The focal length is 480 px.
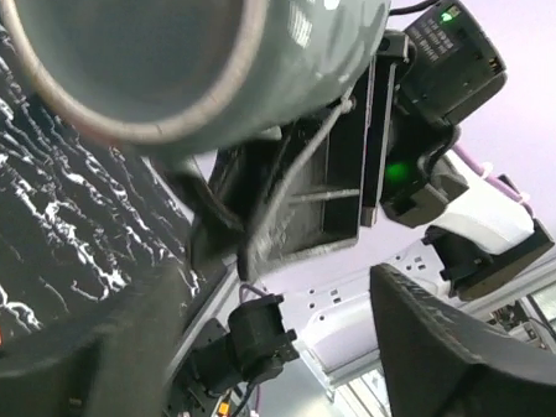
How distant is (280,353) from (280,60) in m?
0.490

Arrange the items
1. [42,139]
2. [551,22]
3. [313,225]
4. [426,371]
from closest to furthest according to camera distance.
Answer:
1. [426,371]
2. [313,225]
3. [42,139]
4. [551,22]

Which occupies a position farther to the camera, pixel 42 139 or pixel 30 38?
pixel 42 139

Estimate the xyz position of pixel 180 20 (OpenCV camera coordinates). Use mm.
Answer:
(-23, -44, 113)

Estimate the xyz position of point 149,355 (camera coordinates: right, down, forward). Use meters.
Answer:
(-0.031, 0.035, 0.116)

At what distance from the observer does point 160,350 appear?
0.127 metres

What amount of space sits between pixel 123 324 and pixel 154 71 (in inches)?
2.41

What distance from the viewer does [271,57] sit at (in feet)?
0.361

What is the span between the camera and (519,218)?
1.523 ft

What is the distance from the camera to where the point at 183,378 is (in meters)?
0.584

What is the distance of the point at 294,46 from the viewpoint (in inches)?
4.44

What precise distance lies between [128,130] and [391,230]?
765 millimetres

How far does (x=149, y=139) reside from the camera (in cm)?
12.0

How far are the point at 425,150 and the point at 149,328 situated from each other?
0.249 metres

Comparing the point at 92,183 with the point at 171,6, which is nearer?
the point at 171,6

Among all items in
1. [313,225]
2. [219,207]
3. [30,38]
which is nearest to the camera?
[30,38]

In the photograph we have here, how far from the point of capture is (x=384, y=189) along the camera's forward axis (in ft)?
1.071

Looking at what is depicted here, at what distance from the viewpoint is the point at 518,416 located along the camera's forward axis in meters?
0.060

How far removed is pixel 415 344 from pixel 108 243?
0.577 meters

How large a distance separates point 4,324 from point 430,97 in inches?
16.31

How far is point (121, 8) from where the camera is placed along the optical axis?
117mm

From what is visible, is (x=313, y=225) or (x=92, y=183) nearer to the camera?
(x=313, y=225)

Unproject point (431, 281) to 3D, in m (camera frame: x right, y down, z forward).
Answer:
(0.171, 0.081, 0.534)
